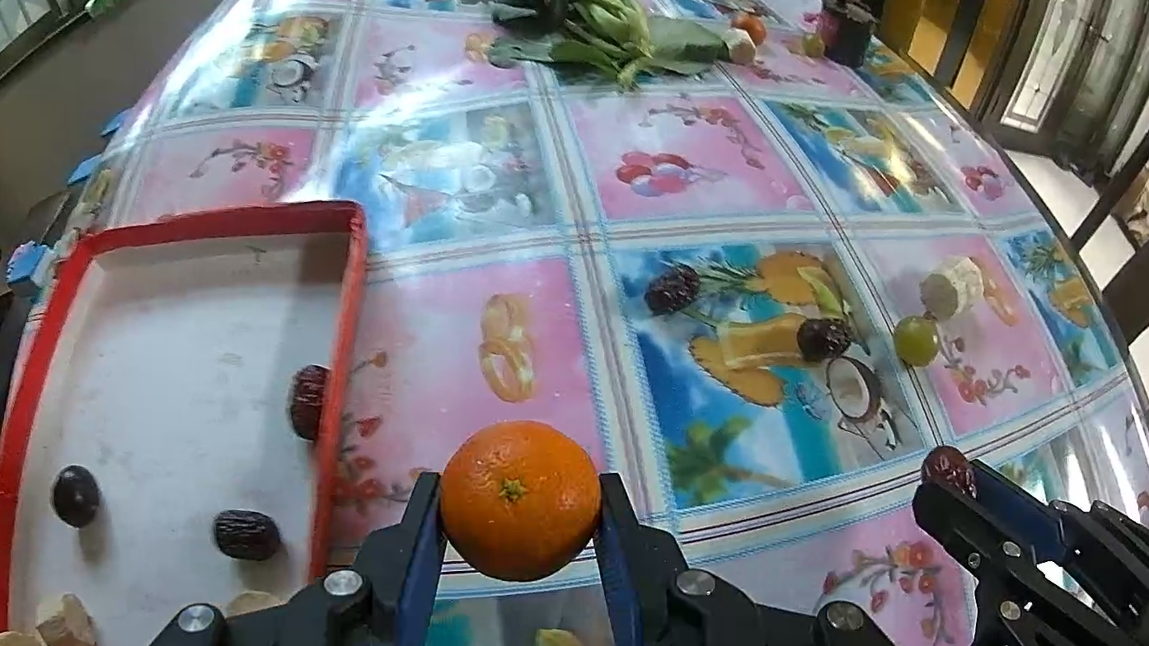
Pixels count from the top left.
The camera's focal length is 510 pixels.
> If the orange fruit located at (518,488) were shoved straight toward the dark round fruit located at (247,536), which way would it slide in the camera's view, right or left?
left
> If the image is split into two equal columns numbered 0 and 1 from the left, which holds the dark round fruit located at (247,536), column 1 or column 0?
column 0
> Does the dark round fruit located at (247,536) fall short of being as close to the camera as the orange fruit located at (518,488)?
yes
